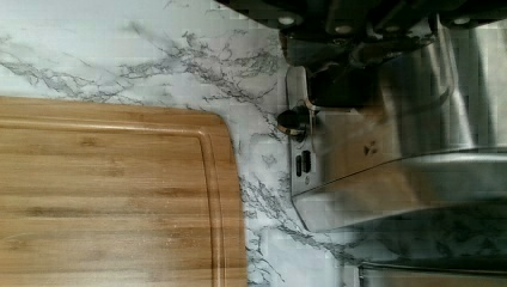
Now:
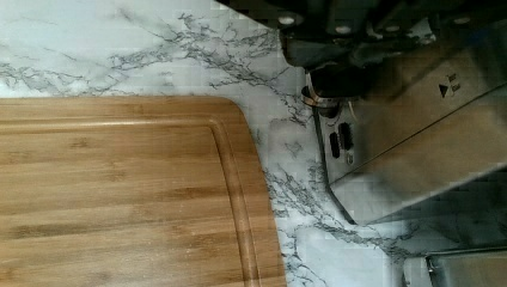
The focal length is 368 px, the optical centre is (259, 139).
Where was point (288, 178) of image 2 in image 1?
[261, 186]
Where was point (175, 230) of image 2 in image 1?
[160, 222]
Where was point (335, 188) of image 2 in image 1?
[295, 200]
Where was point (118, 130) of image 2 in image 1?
[121, 134]
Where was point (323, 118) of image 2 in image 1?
[293, 141]
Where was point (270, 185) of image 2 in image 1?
[245, 190]
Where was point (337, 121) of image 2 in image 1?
[302, 147]
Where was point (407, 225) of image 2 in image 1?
[355, 235]
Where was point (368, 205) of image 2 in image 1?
[318, 219]
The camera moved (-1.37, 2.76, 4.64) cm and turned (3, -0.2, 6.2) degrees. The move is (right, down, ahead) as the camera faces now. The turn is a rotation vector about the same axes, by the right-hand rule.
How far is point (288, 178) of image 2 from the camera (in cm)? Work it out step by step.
Match in image 1: (261, 186)
Lens distortion: small
With the camera's turn undone = (261, 186) rotated by (-3, 0.2, -6.2) degrees = (268, 205)
Parallax in y = 205 - 178 = 27 px
Pixels from centre = 205 - 139 = 66 px
Depth = (focal length * move down - pixels from centre * move ahead) / parallax = (368 * 2.76 - 66 * 4.64) / 27 = (1015.68 - 306.24) / 27 = 709.44 / 27 = 26.3 cm
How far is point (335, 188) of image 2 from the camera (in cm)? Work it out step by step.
Match in image 1: (295, 200)
Lens distortion: small
With the camera's turn undone = (295, 200) rotated by (-3, 0.2, -6.2) degrees = (304, 216)
Parallax in x = 304 - 335 = -31 px
Pixels from centre = 304 - 259 = 45 px
Depth = (focal length * move right - pixels from centre * move ahead) / parallax = (368 * (-1.37) - 45 * 4.64) / (-31) = (-504.16 - 208.8) / (-31) = -712.96 / (-31) = 23.0 cm
